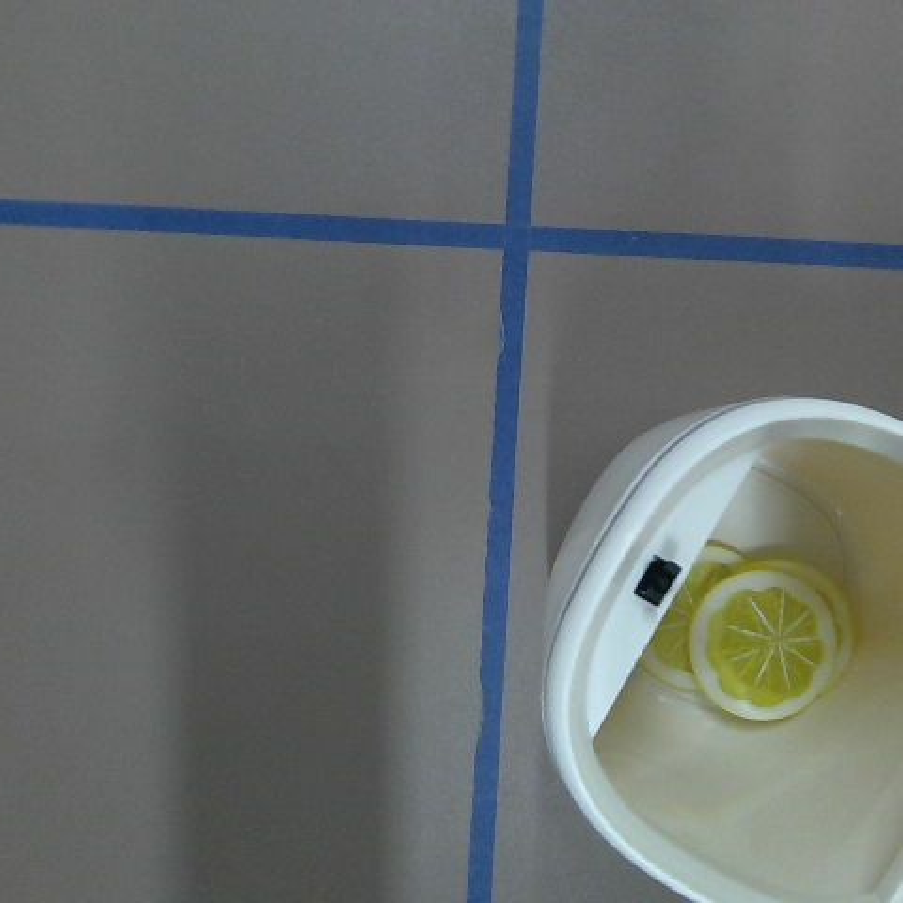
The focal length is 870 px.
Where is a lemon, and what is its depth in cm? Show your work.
Position in the image: (764, 634)
Endpoints: (762, 569), (762, 719)
Span in the image = 719 - 569 = 150 px
Physical span ≈ 5.9 cm
Distance from the camera = focal length * physical span / span in the image = 870 * 5.9 / 150 = 34.2 cm
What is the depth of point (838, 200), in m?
0.346
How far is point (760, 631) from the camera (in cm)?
33.8
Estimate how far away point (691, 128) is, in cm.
34.6
